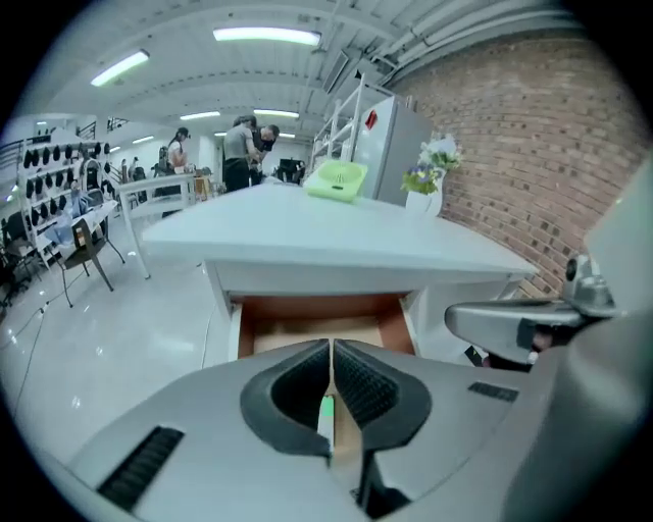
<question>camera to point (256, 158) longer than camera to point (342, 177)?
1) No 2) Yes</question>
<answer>2</answer>
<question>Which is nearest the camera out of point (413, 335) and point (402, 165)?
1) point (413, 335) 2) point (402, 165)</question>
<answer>1</answer>
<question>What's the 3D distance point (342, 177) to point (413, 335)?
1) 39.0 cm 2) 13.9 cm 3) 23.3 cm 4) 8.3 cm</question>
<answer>1</answer>
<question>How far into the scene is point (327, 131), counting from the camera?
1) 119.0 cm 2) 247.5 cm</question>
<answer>2</answer>
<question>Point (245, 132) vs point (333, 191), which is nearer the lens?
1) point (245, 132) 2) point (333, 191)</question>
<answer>2</answer>
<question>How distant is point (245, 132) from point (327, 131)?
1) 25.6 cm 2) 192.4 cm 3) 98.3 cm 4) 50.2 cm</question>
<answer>2</answer>
